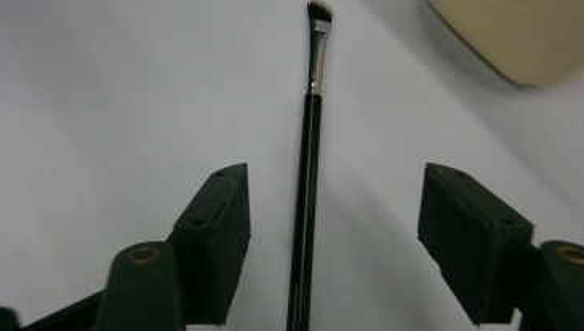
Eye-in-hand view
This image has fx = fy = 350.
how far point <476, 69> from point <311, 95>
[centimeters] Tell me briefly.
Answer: The 3D distance between point <476, 69> and point <311, 95> comes to 8 cm.
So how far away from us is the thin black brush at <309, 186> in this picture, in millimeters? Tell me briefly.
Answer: In this image, the depth of the thin black brush at <309, 186> is roughly 129 mm.
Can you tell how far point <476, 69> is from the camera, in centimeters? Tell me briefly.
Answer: Point <476, 69> lies at roughly 15 cm from the camera.
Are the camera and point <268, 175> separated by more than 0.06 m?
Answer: yes
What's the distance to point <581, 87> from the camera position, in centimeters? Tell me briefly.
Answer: From the viewpoint of this photo, point <581, 87> is 15 cm away.
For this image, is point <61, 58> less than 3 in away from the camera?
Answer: no
